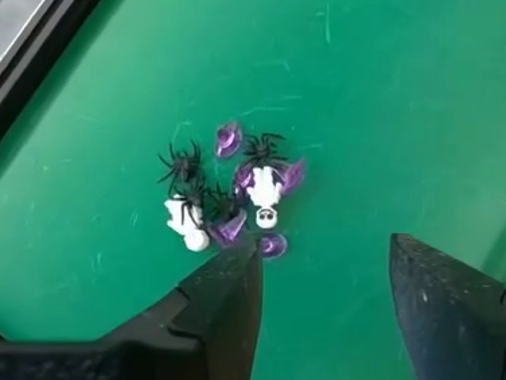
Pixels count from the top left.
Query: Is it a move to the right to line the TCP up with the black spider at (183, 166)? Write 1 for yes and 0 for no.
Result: 0
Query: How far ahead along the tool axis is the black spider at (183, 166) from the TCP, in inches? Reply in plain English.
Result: 6.1 inches along the approach axis.
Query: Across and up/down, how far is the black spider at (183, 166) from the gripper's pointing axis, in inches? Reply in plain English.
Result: You'd move 2.9 inches to the left and 1.2 inches down.
